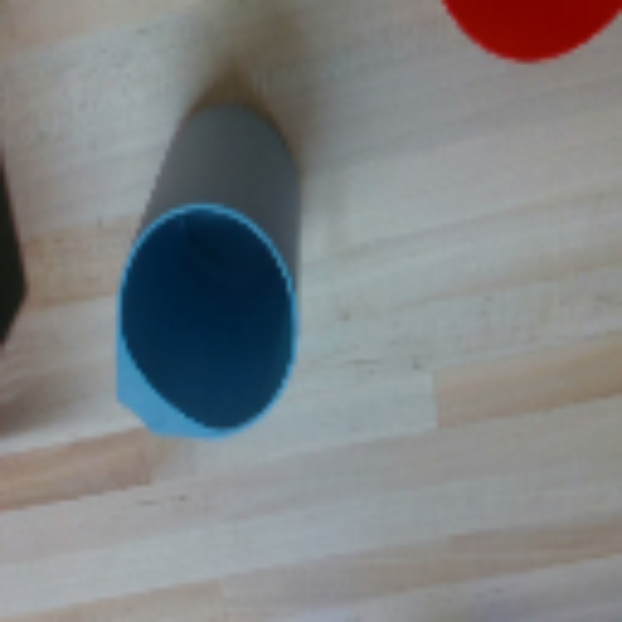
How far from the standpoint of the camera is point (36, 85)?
0.311 metres

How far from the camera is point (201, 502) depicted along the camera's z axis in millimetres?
412

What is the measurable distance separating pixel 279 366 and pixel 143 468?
18.6 centimetres

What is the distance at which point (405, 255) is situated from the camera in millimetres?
350

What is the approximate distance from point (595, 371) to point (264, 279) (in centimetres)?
21.5

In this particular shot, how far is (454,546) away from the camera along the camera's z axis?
1.420 ft

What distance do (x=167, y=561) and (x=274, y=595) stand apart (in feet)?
0.263

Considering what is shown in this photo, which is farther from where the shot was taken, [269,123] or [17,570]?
[17,570]

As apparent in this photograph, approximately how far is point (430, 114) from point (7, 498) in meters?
0.330

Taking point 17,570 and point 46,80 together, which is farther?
point 17,570

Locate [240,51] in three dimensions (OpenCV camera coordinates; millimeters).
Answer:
(-36, -98, 306)

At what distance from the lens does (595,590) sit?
454 millimetres

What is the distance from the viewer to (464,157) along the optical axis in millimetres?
329

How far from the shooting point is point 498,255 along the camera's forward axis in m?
0.351

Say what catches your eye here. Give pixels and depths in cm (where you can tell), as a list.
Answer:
- blue cup (211, 298): 32.9 cm
- red bowl (536, 21)

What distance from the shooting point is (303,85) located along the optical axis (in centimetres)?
31.4

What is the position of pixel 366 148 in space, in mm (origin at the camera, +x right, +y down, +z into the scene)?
(30, -66, 327)
